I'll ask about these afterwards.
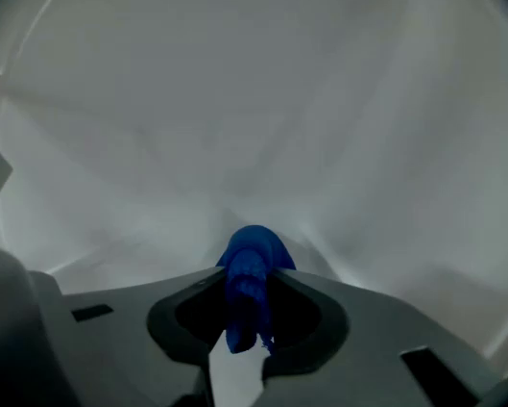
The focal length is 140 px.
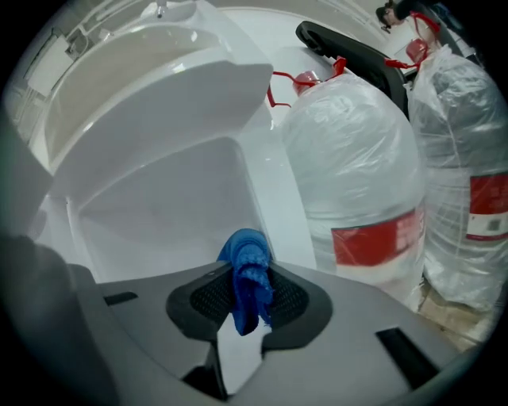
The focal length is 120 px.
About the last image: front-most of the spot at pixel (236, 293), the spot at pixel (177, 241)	spot at pixel (236, 293)
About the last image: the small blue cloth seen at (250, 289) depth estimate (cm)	8.4
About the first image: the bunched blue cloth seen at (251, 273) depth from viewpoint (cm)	8.5
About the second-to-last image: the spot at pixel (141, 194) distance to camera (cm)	14.5
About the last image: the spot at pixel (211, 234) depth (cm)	24.1
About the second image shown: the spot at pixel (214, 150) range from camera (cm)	23.9
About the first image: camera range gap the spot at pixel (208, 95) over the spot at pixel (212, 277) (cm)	4.7
